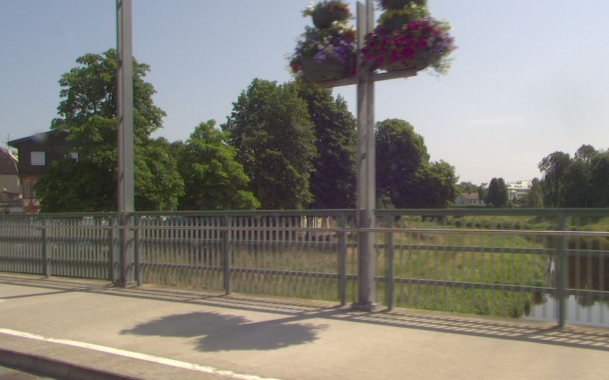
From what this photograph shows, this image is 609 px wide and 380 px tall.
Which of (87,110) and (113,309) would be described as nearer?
(113,309)

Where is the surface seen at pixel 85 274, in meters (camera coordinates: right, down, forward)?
(-4.25, 1.60, 10.30)

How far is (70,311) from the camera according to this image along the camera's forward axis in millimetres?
7344

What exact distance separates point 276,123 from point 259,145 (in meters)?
5.34

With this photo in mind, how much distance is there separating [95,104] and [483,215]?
1474 inches

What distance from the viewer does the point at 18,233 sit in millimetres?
11545

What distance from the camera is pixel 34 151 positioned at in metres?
55.9

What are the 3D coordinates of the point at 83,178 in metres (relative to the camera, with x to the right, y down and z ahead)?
(-13.54, -0.63, 32.79)

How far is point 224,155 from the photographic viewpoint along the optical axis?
42.5m

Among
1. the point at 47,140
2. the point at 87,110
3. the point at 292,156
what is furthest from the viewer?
the point at 47,140

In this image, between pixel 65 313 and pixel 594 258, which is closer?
pixel 594 258

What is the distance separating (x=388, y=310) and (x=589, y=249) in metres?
27.4

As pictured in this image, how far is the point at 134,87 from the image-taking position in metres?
9.76

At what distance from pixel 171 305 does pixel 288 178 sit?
42.3 meters

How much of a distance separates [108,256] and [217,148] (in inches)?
1315

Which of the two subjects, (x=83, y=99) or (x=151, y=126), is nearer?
(x=151, y=126)

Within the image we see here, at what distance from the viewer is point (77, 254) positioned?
10.5 meters

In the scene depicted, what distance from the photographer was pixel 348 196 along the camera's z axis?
55.2 m

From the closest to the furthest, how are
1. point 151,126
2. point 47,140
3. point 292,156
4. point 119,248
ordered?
1. point 119,248
2. point 151,126
3. point 292,156
4. point 47,140

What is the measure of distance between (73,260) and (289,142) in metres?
40.0

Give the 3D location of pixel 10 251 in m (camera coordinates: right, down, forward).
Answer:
(-6.41, 1.31, 11.74)

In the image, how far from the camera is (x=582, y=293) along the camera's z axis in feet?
17.4

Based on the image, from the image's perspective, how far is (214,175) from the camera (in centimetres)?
4202
